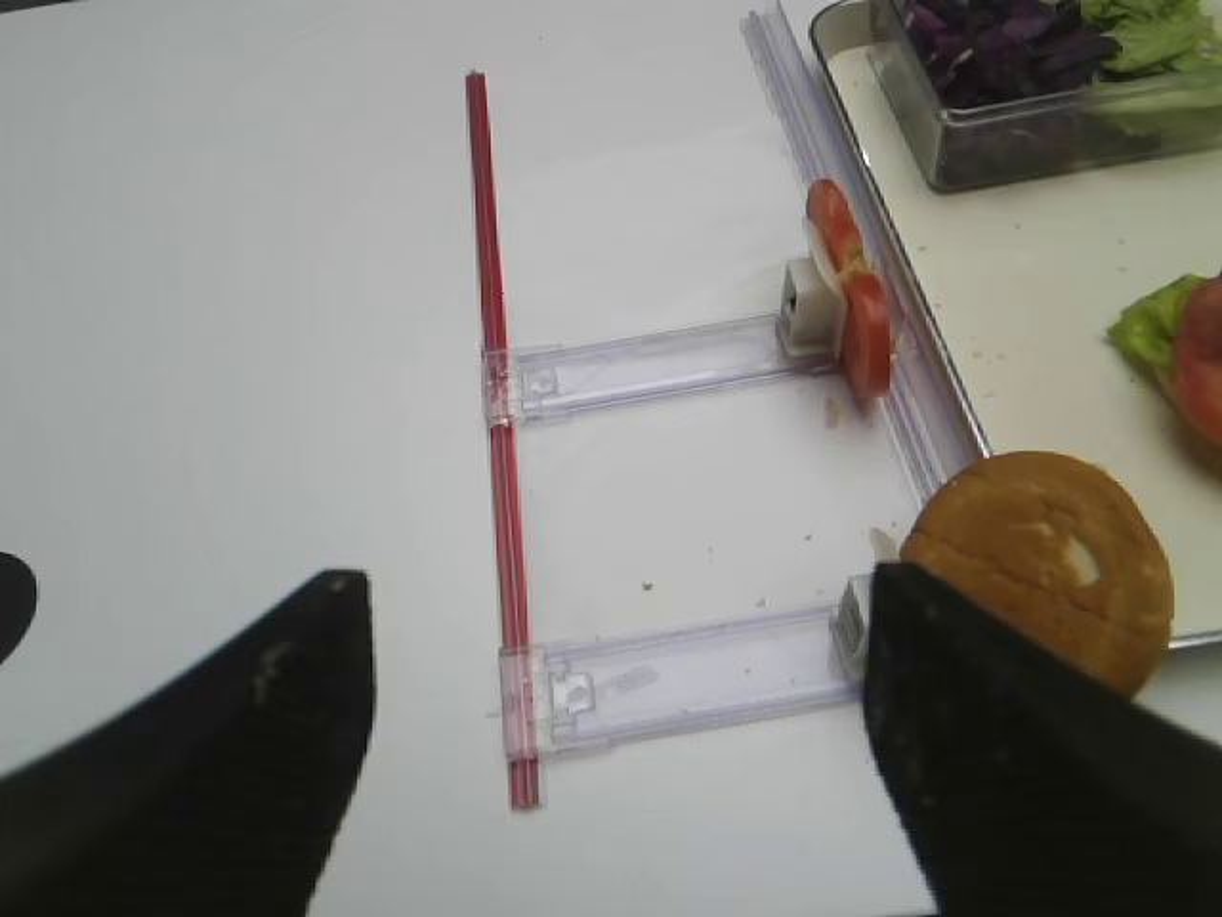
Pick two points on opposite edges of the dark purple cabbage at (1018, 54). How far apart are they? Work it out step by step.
Real size ≈ 10.0 cm
Edges: (919, 54), (1114, 54)
Apparent size = 1114 - 919 = 195 px
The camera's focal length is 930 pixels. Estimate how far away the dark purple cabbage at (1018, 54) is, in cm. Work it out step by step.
Distance = focal length × real size / apparent size = 930 × 10.0 / 195 = 47.7 cm
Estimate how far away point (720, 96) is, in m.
0.512
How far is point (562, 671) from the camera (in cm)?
34.2
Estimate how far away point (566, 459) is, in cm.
39.2
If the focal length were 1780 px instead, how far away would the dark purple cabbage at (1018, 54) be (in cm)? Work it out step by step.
Distance = focal length × real size / apparent size = 1780 × 10.0 / 195 = 91.3 cm
